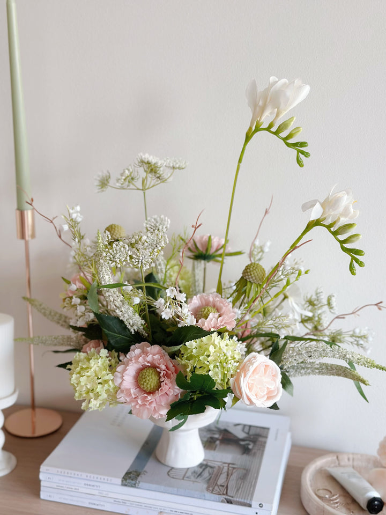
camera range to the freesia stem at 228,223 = 104 cm
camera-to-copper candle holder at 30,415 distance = 132 cm
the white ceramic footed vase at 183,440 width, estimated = 10 cm
